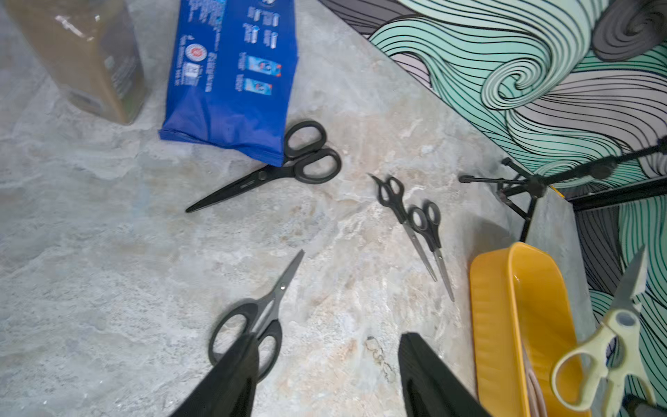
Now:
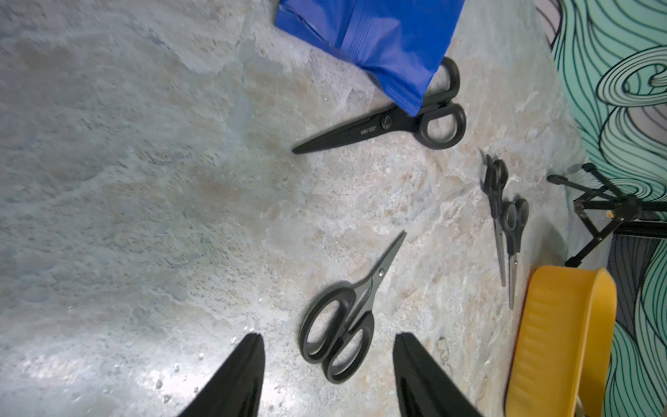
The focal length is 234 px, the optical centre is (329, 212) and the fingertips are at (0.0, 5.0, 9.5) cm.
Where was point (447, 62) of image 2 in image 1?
[311, 123]
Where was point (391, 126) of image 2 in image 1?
[267, 177]
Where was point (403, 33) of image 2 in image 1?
[249, 120]
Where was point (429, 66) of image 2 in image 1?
[275, 134]
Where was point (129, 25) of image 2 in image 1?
[62, 165]
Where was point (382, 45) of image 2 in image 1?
[238, 131]
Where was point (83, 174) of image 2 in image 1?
[30, 256]
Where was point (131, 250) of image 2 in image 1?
[63, 299]
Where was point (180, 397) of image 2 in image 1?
[103, 407]
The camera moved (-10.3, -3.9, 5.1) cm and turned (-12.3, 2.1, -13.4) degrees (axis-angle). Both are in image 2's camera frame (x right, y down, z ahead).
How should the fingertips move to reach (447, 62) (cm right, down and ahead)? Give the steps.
Match in image 1: (311, 123)
Lens distortion: small
Corrected for the turn = (311, 123) rotated by (12.3, -2.1, 13.4) degrees = (330, 56)
Parallax in x = 330 - 447 = -117 px
Pixels from centre = 330 - 329 = 1 px
Depth = (focal length * move right - pixels from centre * move ahead) / parallax = (234 * (-10.3) - 1 * 5.1) / (-117) = (-2410.2 - 5.1) / (-117) = -2415.3 / (-117) = 20.6 cm
Right of the camera: about 10.4 cm
Down from the camera: about -12.4 cm
Offset = (right, down, depth) - fingertips = (10.4, -12.4, 20.6) - (0.0, 5.0, 9.5) = (10.4, -17.4, 11.1) cm
Is that point where the fingertips would close? no
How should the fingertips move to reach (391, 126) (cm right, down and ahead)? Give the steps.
Match in image 1: (267, 177)
Lens distortion: small
Corrected for the turn = (267, 177) rotated by (12.3, -2.1, 13.4) degrees = (270, 107)
Parallax in x = 270 - 391 = -121 px
Pixels from centre = 270 - 329 = -59 px
Depth = (focal length * move right - pixels from centre * move ahead) / parallax = (234 * (-10.3) - (-59) * 5.1) / (-121) = (-2410.2 - (-300.9)) / (-121) = -2109.3 / (-121) = 17.4 cm
Right of the camera: about 4.7 cm
Down from the camera: about -6.0 cm
Offset = (right, down, depth) - fingertips = (4.7, -6.0, 17.4) - (0.0, 5.0, 9.5) = (4.7, -11.0, 7.9) cm
Is that point where the fingertips would close? no
